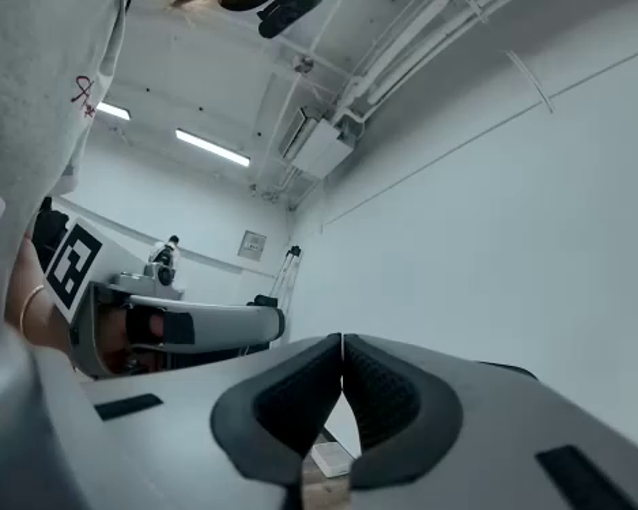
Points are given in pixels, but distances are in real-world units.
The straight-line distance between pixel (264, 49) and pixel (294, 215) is three hundred twenty centimetres.
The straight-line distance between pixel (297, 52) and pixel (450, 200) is two hundred forty-two centimetres.
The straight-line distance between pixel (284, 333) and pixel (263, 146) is three hundred eight centimetres.
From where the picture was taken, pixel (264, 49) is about one hundred seventy-one centimetres away.
